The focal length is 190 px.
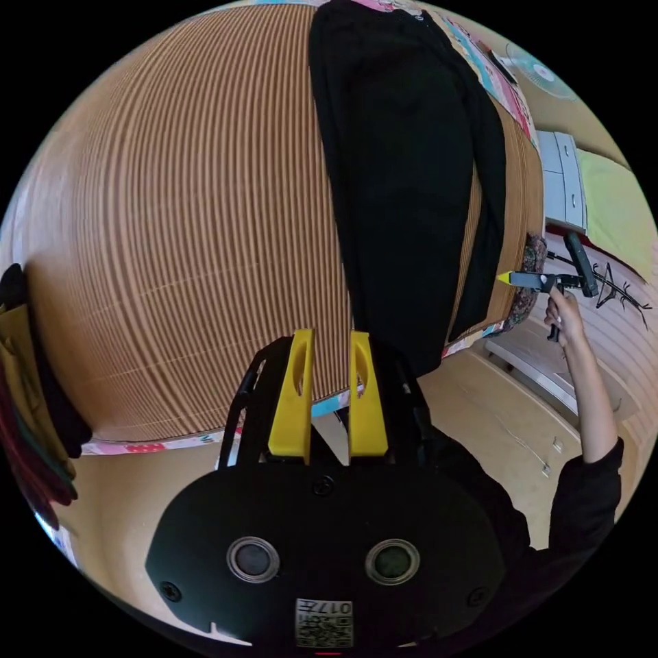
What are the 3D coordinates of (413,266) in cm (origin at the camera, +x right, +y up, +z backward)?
(19.3, 16.6, -42.2)

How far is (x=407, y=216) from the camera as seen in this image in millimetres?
348

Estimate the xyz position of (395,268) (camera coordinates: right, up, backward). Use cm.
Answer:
(14.2, 15.3, -40.8)

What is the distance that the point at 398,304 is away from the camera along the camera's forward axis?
0.465m

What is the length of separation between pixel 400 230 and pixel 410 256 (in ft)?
0.227

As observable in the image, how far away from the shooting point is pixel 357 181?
0.924 feet

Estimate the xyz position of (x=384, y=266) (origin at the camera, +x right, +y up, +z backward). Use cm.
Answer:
(11.1, 15.2, -39.6)

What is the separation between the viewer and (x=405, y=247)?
0.387 meters

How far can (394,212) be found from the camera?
33.5 centimetres

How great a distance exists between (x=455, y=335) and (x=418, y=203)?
0.565 meters

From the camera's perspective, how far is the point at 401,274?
0.422 metres

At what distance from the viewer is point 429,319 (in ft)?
1.693

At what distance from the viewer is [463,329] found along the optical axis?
71.5 cm

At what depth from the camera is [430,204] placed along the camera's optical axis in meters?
0.347
